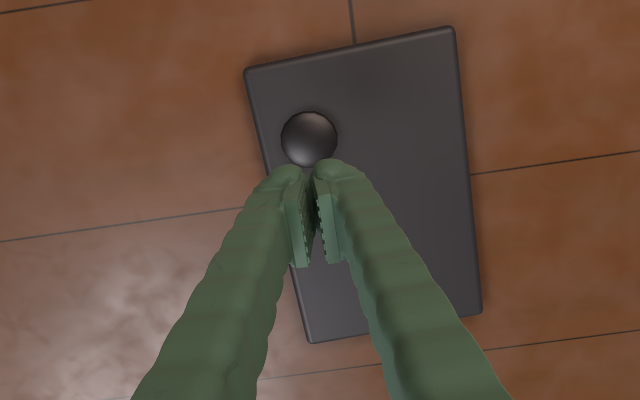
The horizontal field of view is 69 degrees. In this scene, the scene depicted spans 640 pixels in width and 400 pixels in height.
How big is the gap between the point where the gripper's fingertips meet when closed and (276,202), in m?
0.03

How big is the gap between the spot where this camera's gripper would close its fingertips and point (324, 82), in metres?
0.09

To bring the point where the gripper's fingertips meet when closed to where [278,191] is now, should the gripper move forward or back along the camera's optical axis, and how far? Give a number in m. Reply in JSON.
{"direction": "back", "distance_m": 0.020}

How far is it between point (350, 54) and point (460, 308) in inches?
7.49

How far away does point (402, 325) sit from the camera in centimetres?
10.7

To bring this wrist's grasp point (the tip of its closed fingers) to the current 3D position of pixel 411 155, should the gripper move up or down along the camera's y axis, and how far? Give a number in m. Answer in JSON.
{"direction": "up", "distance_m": 0.030}

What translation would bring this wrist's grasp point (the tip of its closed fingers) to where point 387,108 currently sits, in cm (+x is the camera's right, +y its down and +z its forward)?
(4.5, -5.8, 5.3)

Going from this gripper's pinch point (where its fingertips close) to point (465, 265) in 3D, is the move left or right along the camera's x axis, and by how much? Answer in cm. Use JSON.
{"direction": "right", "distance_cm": 10.3}

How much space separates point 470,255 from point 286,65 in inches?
6.87

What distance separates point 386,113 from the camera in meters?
0.29

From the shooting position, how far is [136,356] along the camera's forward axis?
0.35 meters

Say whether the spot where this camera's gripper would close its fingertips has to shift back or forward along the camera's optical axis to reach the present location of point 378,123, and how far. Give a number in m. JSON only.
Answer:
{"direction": "forward", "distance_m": 0.056}

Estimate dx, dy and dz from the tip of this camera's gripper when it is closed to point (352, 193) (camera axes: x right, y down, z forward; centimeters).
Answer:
(1.7, -0.5, -3.4)

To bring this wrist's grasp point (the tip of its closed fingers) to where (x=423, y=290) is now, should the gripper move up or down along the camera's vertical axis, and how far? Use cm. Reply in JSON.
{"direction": "down", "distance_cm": 2.1}

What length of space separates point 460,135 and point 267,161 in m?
0.12

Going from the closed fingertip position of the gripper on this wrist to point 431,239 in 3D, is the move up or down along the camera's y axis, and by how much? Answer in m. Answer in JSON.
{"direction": "down", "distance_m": 0.024}

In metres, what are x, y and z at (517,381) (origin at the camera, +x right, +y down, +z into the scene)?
(0.154, 0.141, 0.365)

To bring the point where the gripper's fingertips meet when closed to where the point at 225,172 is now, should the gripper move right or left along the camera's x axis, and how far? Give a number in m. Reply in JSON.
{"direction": "left", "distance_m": 0.059}

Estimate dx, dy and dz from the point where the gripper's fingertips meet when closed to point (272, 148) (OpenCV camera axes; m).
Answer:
(-0.026, -0.034, 0.060)

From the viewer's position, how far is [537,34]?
284 mm
